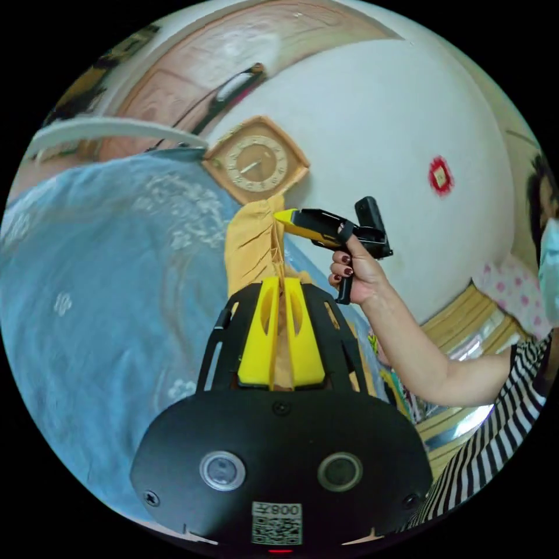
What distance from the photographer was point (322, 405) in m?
0.047

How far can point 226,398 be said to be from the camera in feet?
0.158

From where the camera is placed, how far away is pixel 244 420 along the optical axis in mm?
42
